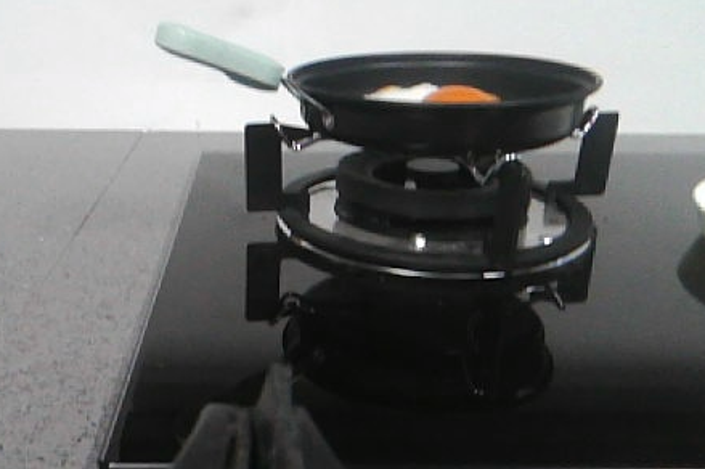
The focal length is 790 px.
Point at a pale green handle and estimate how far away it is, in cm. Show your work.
Pixel: (219, 52)
Edge pixels: (156, 33), (282, 80)
Size in the image = sqrt((282 - 156)**2 + (80 - 33)**2) = 134 px
Physical size ~ 6.2 cm
Depth = focal length * physical size / size in the image = 790 * 6.2 / 134 = 36.6 cm
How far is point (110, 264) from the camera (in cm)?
42.3
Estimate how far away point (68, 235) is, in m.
0.465
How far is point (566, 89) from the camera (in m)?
0.447
